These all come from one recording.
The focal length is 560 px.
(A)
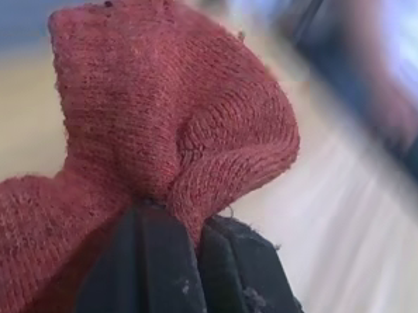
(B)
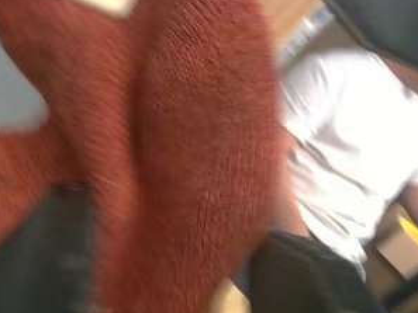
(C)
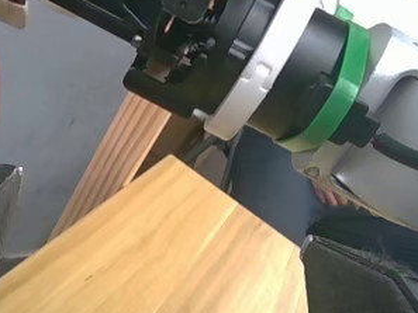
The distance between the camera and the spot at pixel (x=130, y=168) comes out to 55.5 centimeters.
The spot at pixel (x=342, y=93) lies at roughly 17.9 centimeters from the camera.
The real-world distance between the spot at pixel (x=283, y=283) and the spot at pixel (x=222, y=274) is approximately 6.2 centimeters.
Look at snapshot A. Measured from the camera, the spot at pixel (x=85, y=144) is 10.8 centimeters away.
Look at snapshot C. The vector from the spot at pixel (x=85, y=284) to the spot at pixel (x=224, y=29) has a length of 30.1 centimeters.
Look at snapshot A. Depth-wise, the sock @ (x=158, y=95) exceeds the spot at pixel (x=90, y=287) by 3.6 centimeters.
